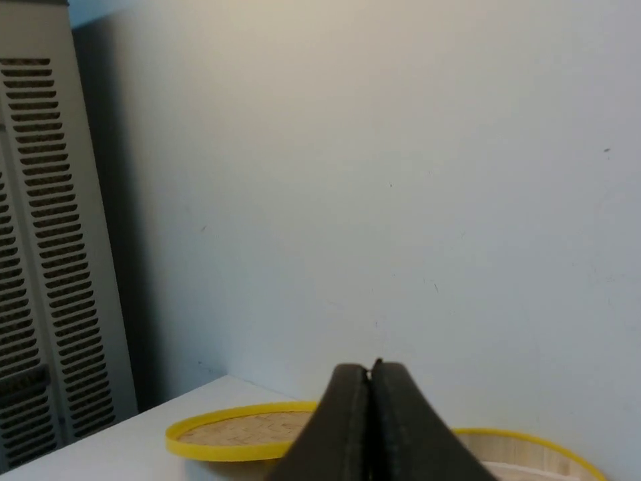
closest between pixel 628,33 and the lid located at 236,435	pixel 628,33
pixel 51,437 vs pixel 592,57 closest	pixel 592,57
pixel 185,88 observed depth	1030 mm
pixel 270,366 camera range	1045 mm
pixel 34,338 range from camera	1065 mm
